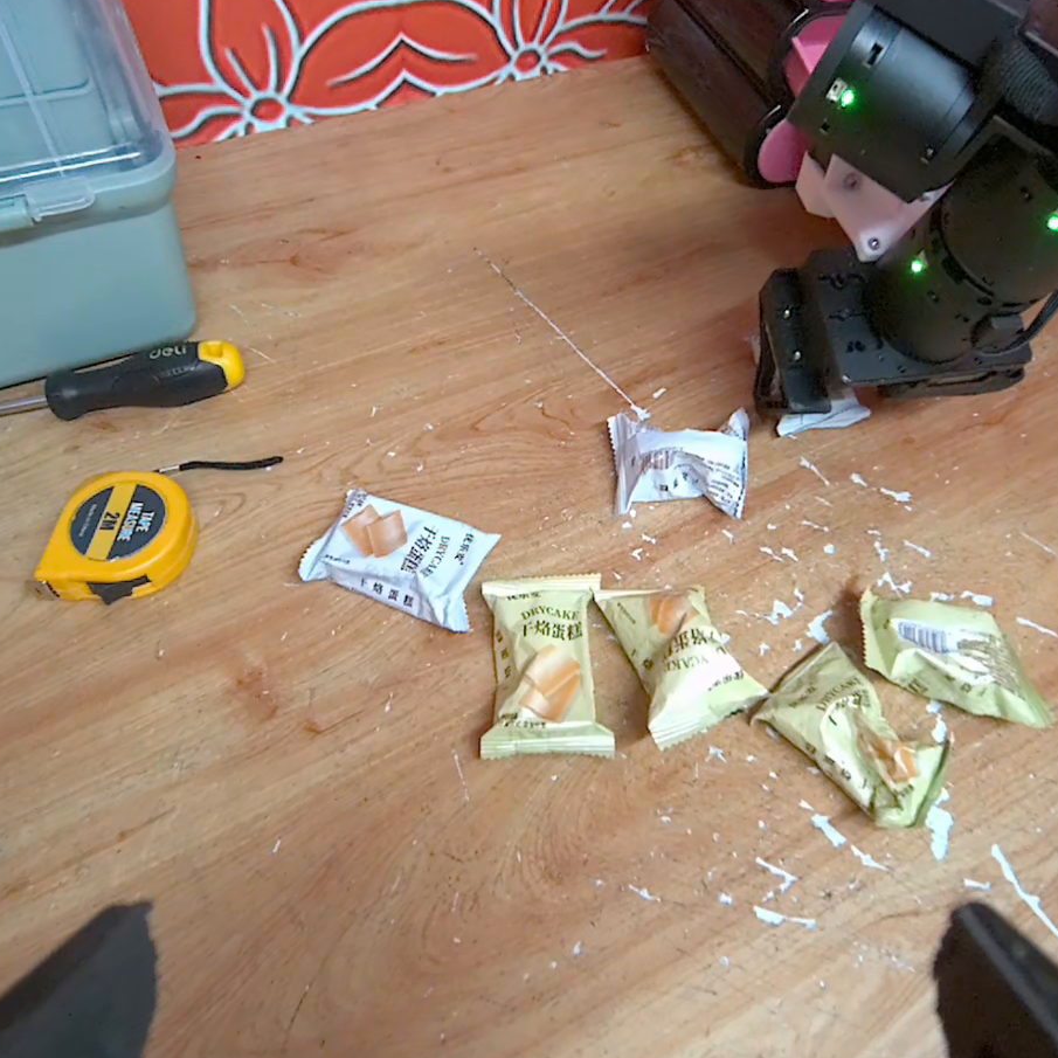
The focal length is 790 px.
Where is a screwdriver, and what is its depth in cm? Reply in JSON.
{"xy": [185, 373], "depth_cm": 41.7}
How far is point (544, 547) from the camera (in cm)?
38.9
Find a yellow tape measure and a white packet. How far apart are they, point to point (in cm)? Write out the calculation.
Yellow tape measure: at (122, 543), depth ≈ 35.4 cm
White packet: at (395, 553), depth ≈ 36.5 cm
Difference in the image plane ≈ 12.2 cm
Depth difference = 36.5 - 35.4 = 1.1 cm
Distance = sqrt(difference in the image plane^2 + depth difference^2) = sqrt(12.2^2 + 1.1^2) = 12.2 cm
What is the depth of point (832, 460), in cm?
43.2
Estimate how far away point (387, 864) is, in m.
0.298
